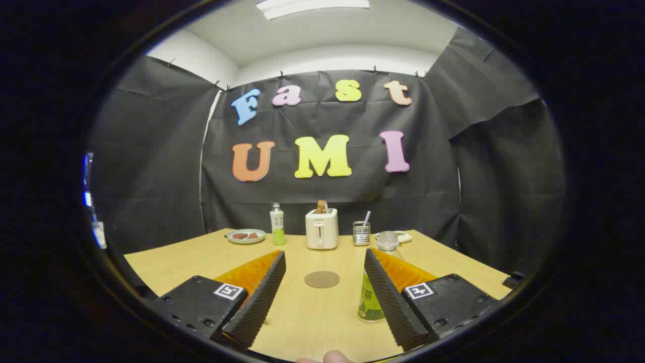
**Question:** farther from camera: the point at <231, 84> or the point at <431, 170>? Answer in a sentence.
**Answer:** It's the point at <231, 84>.

**Question:** What distance separates the point at <275, 166> from the camera? Tell me briefly.
**Answer:** 922 millimeters from the camera.

**Question:** From where this photo was taken, how far away is the point at <309, 193>? Answer in a sentence.
**Answer:** Its depth is about 886 millimeters.

**Question:** At what distance from the camera does the point at <403, 284> appear? Tell me briefly.
**Answer:** Looks like 77 millimeters.

**Question:** closest to cam between the point at <304, 248> and the point at <380, 269>? Answer in a sentence.
**Answer:** That's the point at <380, 269>.

**Question:** Distance from the point at <304, 248> to the point at <431, 170>? Tell me briefly.
**Answer:** Estimated: 820 millimeters.

